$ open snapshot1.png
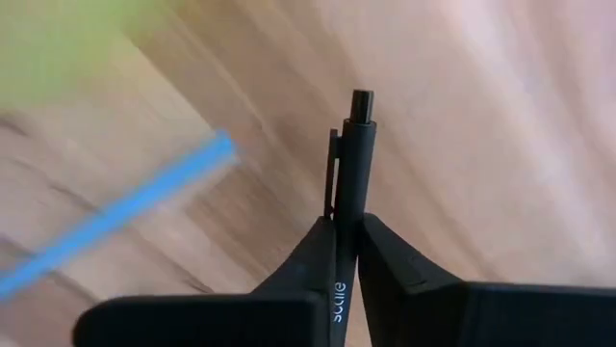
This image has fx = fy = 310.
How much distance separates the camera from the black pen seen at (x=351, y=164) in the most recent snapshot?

The camera is 92 millimeters from the black pen seen at (x=351, y=164) in the most recent snapshot.

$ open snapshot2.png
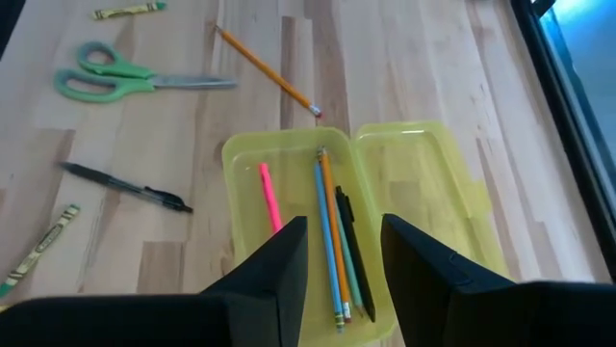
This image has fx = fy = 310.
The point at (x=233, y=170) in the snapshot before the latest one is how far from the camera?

Maybe 119 millimeters.

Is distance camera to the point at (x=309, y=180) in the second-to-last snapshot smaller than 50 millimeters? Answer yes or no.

no

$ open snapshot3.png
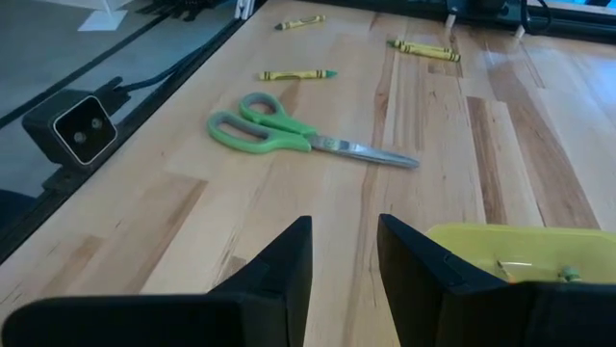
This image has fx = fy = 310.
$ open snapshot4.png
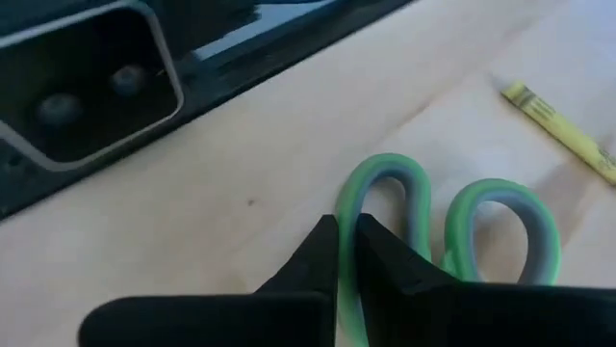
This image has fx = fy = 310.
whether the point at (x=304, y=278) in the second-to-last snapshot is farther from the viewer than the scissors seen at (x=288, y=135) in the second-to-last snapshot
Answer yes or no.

no

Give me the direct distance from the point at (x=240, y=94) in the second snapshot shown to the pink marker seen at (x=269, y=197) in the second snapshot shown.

I get 140 millimeters.

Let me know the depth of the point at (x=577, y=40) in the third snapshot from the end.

I'd estimate 1916 millimeters.

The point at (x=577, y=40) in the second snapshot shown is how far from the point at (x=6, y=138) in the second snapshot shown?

Around 2642 millimeters, point to point.

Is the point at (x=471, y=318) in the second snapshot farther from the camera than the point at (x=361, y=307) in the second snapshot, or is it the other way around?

The point at (x=361, y=307) in the second snapshot sits farther back.

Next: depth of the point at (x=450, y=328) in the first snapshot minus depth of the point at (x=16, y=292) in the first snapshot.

Estimated -88 millimeters.

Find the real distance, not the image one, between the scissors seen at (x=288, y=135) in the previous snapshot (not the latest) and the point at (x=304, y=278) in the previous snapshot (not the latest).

Just about 214 millimeters.

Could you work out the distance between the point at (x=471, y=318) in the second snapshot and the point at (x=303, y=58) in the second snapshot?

Just about 412 millimeters.

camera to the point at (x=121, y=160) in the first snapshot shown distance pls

About 115 millimeters from the camera.

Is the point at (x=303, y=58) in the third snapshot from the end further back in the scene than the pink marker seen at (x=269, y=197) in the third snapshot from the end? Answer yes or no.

yes

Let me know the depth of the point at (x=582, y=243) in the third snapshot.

194 millimeters, roughly.

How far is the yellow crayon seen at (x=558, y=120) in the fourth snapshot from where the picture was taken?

The depth is 137 millimeters.

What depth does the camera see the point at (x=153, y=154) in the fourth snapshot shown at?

About 99 millimeters from the camera.

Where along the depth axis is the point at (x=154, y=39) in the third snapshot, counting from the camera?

The point at (x=154, y=39) in the third snapshot sits about 2105 millimeters away.

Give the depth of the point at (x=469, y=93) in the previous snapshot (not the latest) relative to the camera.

Approximately 363 millimeters.

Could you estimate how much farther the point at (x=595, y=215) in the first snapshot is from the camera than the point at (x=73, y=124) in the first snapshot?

Roughly 30 millimeters.

